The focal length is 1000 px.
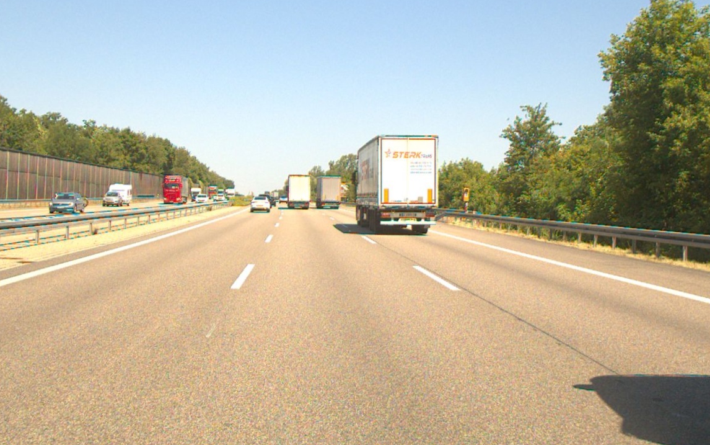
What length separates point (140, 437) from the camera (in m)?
6.34

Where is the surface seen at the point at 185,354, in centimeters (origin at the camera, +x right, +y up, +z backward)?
(-162, -121, -960)

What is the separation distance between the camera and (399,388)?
26.5ft

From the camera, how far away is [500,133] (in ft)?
208

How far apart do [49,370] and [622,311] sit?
8.19m

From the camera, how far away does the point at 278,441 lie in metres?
6.29

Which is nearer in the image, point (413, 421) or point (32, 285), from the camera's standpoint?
point (413, 421)

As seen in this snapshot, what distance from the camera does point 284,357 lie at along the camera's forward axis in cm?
949

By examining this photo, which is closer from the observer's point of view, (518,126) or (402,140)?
(402,140)

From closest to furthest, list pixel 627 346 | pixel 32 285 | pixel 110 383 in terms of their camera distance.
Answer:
pixel 110 383 → pixel 627 346 → pixel 32 285

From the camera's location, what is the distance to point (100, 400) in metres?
7.53

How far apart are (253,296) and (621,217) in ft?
79.6

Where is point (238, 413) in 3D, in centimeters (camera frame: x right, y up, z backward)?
(-82, -128, -705)

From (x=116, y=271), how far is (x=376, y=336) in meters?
9.74

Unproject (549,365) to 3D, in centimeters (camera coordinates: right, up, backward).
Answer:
(180, -125, -931)

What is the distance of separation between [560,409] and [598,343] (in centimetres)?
354

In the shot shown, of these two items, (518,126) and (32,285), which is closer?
(32,285)

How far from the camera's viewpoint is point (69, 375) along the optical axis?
337 inches

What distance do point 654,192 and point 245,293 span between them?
26135 mm

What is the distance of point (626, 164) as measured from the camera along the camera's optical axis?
1512 inches

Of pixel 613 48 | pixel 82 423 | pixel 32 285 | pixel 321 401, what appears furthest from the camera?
pixel 613 48

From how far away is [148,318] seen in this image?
485 inches

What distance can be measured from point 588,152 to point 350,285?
3939 cm
